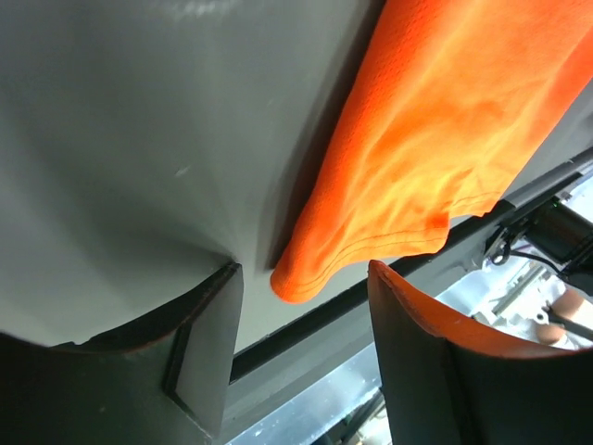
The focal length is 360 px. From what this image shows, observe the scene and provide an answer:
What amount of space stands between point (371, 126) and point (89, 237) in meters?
0.090

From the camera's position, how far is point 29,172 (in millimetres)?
77

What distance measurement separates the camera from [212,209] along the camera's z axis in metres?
0.119

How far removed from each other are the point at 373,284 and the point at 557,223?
0.410 metres

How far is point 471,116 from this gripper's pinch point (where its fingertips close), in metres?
0.098

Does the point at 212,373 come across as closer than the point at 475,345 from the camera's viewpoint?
No

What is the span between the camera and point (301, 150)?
125 millimetres

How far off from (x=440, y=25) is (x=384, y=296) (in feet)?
0.268

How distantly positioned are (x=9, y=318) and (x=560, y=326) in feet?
5.033

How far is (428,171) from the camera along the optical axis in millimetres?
171

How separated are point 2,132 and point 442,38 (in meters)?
0.113

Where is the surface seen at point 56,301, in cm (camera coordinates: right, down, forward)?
(-7.2, 2.3, 10.6)

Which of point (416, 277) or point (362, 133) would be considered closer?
point (362, 133)

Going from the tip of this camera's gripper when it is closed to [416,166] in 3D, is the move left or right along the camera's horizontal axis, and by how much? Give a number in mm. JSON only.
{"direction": "right", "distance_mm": 50}

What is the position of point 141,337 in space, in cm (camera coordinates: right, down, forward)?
(-3.2, 2.3, 7.3)

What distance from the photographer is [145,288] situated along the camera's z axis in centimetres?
12.5

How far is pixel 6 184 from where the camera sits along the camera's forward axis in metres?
0.076

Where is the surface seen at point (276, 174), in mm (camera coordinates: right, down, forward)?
(-9, -17, 126)

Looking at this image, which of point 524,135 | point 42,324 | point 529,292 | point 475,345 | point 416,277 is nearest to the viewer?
point 475,345

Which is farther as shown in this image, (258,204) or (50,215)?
(258,204)

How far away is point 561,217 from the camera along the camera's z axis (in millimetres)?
431

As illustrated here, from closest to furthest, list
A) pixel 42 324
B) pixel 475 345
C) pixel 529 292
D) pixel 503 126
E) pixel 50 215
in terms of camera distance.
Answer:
pixel 475 345, pixel 50 215, pixel 42 324, pixel 503 126, pixel 529 292

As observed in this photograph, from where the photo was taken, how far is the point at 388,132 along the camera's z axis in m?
0.136

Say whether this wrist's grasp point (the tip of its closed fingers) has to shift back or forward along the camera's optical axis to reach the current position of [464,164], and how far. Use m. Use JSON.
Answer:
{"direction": "forward", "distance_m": 0.032}

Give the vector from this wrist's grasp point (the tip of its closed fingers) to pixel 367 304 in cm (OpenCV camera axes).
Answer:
(5.4, 4.9, 15.3)

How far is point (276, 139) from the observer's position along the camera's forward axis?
0.115 metres

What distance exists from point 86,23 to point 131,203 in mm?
45
